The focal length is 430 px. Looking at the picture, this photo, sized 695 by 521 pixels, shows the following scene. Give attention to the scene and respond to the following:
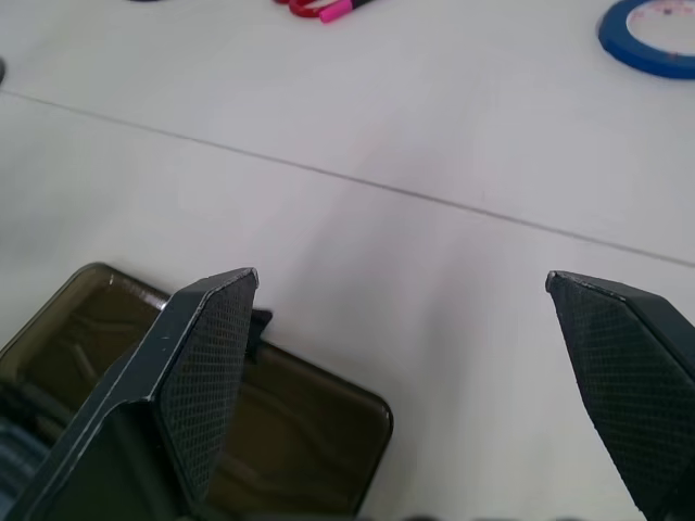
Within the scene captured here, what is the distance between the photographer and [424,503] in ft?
0.573

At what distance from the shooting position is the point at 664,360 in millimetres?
63

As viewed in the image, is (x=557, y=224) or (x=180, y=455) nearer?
(x=180, y=455)

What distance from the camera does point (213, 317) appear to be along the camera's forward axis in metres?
0.075

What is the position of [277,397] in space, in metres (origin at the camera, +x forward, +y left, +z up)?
(0.205, 0.031, -0.066)

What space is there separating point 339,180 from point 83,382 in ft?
0.625

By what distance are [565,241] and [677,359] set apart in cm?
19.5

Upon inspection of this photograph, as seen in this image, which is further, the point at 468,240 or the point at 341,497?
the point at 468,240

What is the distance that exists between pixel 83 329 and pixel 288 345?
0.125m

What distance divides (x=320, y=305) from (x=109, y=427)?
0.181 meters

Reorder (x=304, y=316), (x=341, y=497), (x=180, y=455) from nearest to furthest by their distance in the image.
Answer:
(x=180, y=455) → (x=341, y=497) → (x=304, y=316)

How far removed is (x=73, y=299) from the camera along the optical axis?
254mm

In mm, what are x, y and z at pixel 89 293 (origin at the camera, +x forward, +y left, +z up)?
(258, 154, -21)

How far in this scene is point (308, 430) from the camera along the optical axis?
19.5 centimetres

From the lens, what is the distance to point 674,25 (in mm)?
329

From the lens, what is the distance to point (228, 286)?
0.278ft

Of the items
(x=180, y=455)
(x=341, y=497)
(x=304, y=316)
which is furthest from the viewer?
(x=304, y=316)

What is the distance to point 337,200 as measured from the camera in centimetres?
27.6

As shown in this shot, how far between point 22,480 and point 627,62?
0.453m

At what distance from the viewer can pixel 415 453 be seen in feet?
0.611

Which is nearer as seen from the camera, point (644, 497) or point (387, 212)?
point (644, 497)

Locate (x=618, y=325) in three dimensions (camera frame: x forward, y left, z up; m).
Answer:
(0.075, -0.048, -0.012)

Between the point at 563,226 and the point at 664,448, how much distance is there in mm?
203
